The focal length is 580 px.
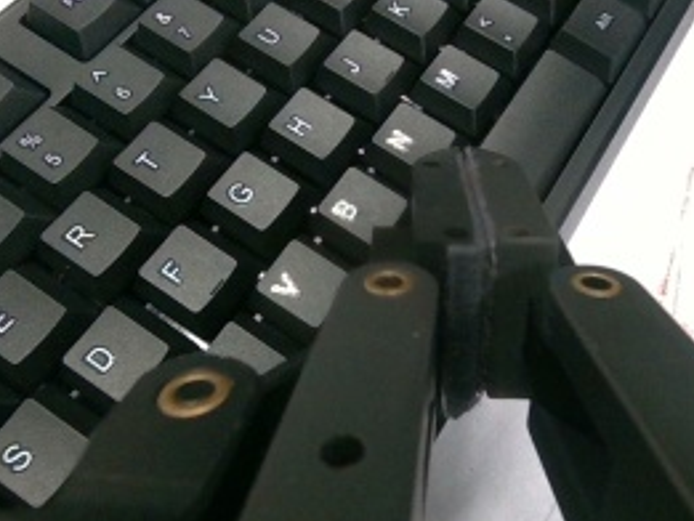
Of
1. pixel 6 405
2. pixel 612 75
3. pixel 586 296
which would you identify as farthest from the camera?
pixel 612 75

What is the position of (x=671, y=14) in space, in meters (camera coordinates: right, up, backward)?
(0.082, 0.062, -0.135)

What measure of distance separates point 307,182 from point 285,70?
0.03 meters

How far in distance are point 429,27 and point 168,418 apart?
101mm

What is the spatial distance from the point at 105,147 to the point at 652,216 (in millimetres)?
122

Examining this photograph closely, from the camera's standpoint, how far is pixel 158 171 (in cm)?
11.6

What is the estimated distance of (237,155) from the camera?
0.396 feet

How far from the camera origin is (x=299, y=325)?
10.6 cm

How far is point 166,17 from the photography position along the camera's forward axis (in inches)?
5.08

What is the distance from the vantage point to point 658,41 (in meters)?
0.13

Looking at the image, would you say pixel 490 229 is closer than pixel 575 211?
Yes

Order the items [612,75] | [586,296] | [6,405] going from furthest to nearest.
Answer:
[612,75], [6,405], [586,296]

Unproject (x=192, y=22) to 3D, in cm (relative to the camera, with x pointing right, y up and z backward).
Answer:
(-3.3, 5.1, -12.8)

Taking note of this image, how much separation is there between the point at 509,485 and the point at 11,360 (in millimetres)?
93

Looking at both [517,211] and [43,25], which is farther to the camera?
[43,25]

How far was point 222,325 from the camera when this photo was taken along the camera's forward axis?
0.360 feet

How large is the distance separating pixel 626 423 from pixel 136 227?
9.1 centimetres

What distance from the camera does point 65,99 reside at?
127mm

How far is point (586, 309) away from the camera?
0.07 meters

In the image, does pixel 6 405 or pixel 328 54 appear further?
pixel 328 54

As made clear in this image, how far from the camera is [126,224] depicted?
0.11m

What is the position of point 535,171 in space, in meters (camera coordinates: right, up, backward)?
(0.040, 0.019, -0.117)

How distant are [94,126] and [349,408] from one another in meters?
0.09
